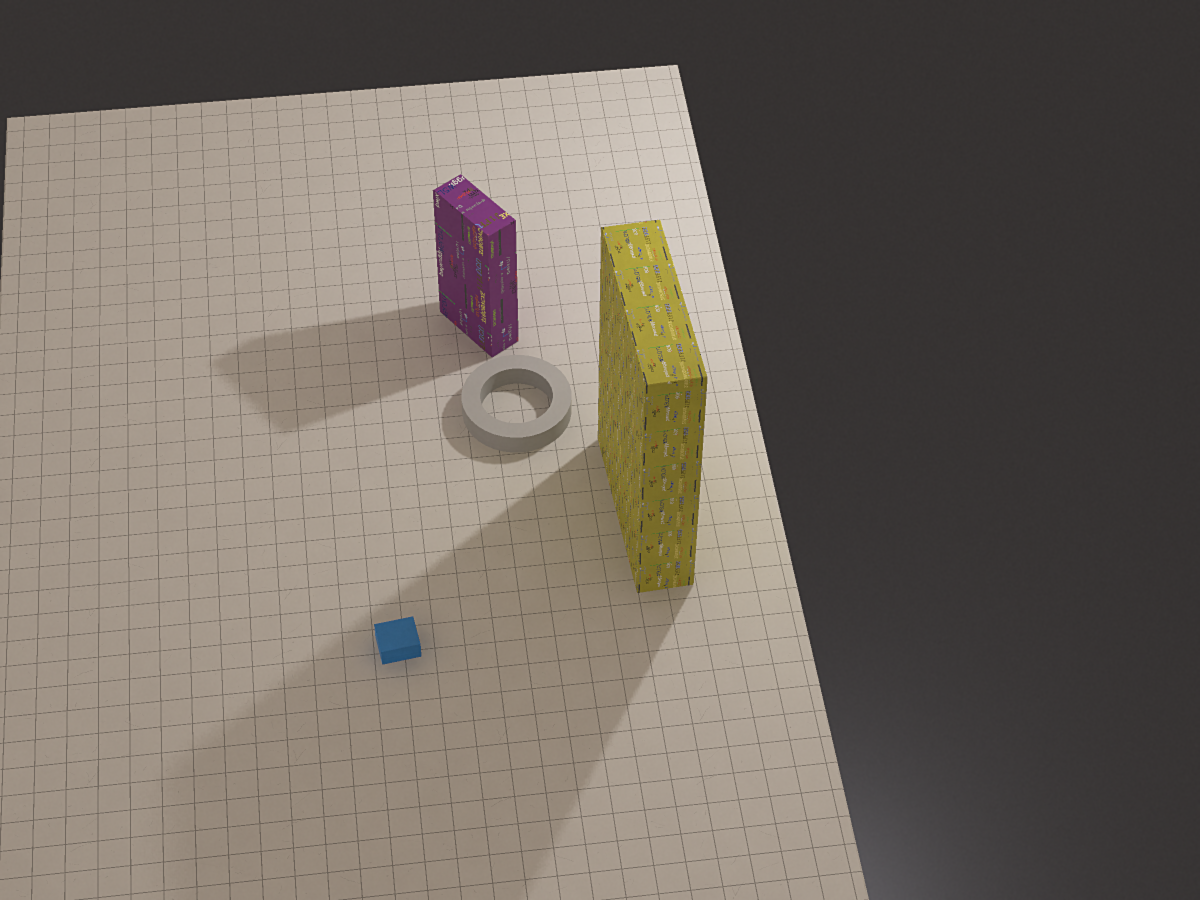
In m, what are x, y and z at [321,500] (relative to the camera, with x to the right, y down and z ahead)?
(-0.283, 0.051, 2.432)

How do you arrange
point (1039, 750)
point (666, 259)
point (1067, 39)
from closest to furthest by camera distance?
point (666, 259) → point (1039, 750) → point (1067, 39)

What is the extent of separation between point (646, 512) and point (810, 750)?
0.890ft

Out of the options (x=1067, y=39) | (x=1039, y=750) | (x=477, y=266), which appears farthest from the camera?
(x=1067, y=39)

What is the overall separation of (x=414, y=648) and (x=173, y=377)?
0.45 m

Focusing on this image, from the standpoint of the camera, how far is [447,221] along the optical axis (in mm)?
2473

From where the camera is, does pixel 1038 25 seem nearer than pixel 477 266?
No

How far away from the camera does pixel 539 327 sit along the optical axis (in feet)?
8.50

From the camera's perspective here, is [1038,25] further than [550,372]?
Yes

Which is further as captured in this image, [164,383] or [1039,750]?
[1039,750]

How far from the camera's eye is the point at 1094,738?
301.1 centimetres

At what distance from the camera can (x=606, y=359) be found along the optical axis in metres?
2.34

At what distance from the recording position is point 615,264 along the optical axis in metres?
2.22

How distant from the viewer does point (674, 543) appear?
7.580 ft

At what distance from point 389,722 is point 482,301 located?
486 millimetres

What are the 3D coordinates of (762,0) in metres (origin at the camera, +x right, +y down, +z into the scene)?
(0.267, -0.737, 3.928)

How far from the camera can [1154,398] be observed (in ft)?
11.08

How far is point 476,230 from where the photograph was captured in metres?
2.43

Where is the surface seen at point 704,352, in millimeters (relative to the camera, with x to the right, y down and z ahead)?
(112, -105, 2569)

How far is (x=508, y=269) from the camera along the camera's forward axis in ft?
8.14

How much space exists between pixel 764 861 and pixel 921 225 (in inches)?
64.09

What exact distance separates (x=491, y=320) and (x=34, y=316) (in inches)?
19.85

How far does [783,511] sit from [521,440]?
0.85m
